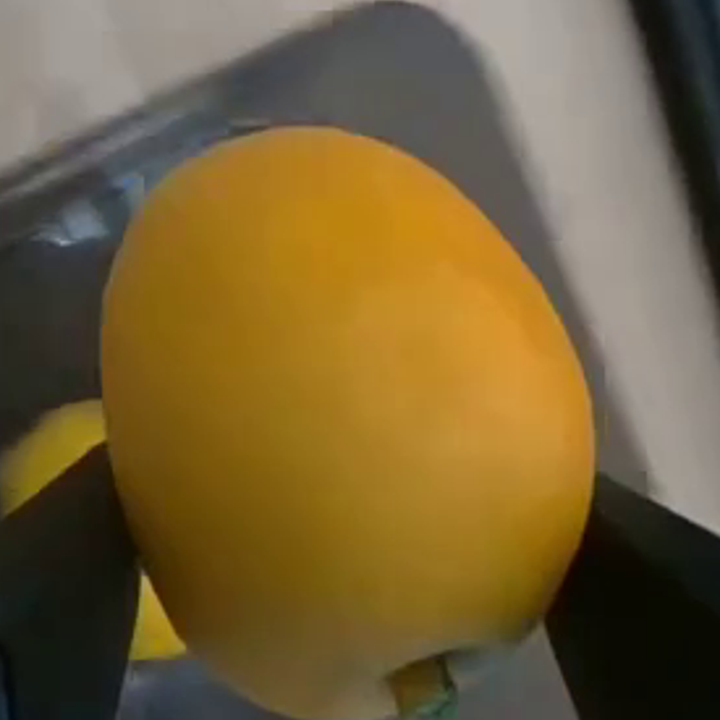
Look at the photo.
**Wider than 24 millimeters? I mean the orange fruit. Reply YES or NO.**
YES

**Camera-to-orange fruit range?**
Depth: 76 millimeters.

